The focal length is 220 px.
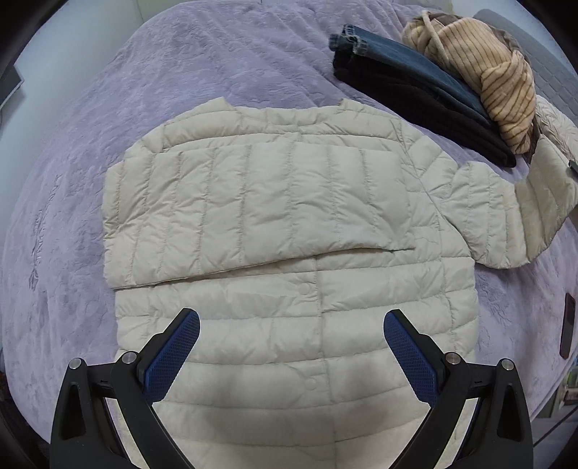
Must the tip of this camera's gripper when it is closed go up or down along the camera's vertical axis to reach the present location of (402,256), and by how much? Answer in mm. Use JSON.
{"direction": "up", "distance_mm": 23}

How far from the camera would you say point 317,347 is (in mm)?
166

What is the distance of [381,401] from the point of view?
0.146 metres

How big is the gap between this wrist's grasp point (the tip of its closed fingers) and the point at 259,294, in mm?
60

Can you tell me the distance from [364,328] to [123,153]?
41.0 centimetres

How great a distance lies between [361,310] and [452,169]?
238mm

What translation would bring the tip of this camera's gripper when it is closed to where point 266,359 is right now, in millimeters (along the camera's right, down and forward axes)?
(-20, 58, 30)

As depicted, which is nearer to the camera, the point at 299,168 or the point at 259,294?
the point at 259,294

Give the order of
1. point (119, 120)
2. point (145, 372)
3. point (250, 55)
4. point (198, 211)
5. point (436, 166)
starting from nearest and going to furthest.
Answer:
point (145, 372)
point (198, 211)
point (436, 166)
point (119, 120)
point (250, 55)

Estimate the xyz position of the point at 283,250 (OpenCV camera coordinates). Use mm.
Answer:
(-7, 6, 194)

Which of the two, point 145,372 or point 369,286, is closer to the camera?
point 145,372

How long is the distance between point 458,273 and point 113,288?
14.98 inches

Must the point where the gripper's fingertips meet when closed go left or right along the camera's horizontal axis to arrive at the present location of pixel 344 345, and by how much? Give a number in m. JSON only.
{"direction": "right", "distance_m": 0.044}

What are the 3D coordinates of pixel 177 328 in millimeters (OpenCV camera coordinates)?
(-51, 38, 85)

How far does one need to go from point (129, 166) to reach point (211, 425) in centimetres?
28.8

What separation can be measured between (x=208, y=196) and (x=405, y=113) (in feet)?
1.199

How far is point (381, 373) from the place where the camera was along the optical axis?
0.513 ft

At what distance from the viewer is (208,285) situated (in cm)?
18.4

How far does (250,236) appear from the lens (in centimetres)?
19.8

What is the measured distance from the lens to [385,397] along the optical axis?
14.8 cm

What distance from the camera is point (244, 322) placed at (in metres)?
0.173

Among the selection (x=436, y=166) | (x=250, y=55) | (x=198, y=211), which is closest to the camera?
(x=198, y=211)

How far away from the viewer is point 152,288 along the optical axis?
18.3 cm

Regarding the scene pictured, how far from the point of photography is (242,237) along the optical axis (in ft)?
0.651

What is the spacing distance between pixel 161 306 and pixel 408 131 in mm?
377

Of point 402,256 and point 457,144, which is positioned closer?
point 402,256

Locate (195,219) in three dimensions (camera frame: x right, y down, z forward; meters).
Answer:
(-0.094, -0.024, 0.205)
